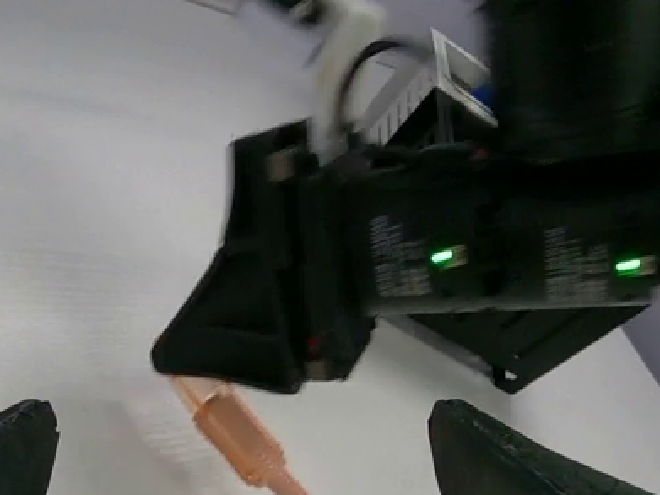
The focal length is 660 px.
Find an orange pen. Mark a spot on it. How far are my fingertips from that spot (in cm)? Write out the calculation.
Where the fingertips would meet: pixel (240, 412), depth ≈ 14.9 cm
Orange pen: pixel (247, 448), depth ≈ 31.1 cm
Forward = object depth - fingertip depth = 31.1 - 14.9 = 16.2 cm
Right of the fingertips ≈ -0.3 cm
Down from the fingertips ≈ 3.4 cm
Total distance = √(forward² + right² + down²) = √(16.2² + (-0.3)² + 3.4²) = 16.6 cm
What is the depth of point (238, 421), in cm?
31.3
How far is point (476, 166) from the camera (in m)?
0.22
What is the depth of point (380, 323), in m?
0.50
